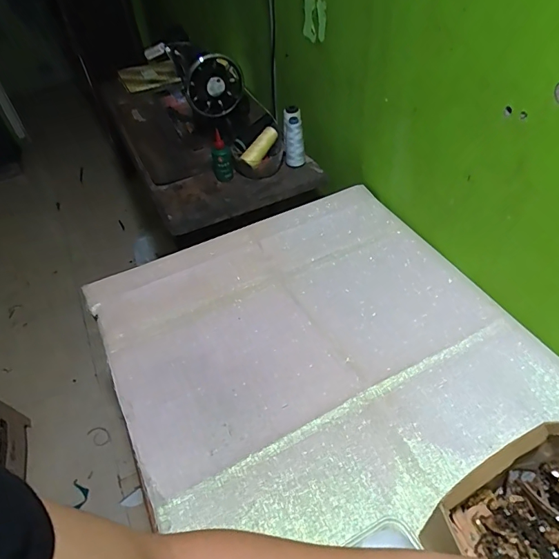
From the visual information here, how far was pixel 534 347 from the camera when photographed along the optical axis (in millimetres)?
661

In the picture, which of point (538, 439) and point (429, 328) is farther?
point (429, 328)

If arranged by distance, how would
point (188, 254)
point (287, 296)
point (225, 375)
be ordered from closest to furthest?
point (225, 375) → point (287, 296) → point (188, 254)

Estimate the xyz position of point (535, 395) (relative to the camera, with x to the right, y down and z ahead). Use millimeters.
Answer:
(359, 162, 603)

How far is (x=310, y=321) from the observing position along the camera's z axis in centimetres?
72.0

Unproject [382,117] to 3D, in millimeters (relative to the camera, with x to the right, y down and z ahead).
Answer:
(206, -322, 858)

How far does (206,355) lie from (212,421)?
4.32 inches

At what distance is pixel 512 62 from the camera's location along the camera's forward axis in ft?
1.728

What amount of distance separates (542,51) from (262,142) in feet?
2.082

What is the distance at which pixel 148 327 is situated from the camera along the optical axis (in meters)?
0.735

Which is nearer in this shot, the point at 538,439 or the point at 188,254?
the point at 538,439

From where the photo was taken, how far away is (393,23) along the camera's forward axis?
27.93 inches

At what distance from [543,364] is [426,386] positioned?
0.180m

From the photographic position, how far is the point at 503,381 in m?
0.627

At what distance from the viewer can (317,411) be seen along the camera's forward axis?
1.999 feet

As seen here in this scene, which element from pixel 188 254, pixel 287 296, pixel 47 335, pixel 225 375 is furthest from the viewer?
pixel 47 335

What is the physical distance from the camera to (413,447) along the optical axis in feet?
1.872

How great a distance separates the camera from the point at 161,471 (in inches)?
22.02

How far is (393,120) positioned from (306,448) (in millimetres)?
626

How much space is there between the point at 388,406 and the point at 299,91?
38.86 inches

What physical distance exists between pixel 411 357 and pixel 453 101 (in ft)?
1.313

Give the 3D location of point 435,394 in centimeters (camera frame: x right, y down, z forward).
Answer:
(22.4, 16.5, 61.8)

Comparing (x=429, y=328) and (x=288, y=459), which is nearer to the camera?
(x=288, y=459)
